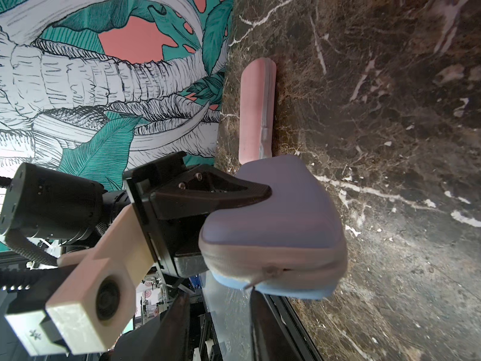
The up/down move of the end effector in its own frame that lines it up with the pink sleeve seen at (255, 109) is 4 cm up.
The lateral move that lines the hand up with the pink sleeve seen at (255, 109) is 6 cm to the right.
